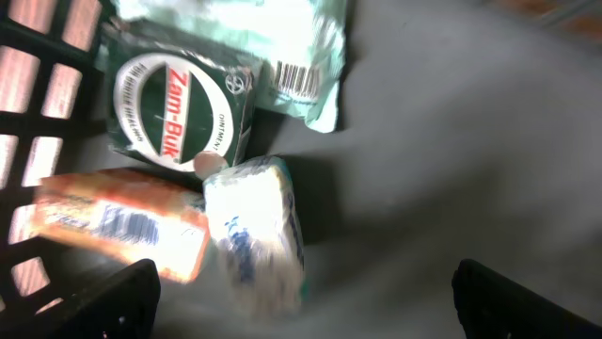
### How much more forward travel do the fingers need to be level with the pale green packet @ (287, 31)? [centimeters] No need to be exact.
8

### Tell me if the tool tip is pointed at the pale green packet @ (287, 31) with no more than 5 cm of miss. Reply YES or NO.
NO.

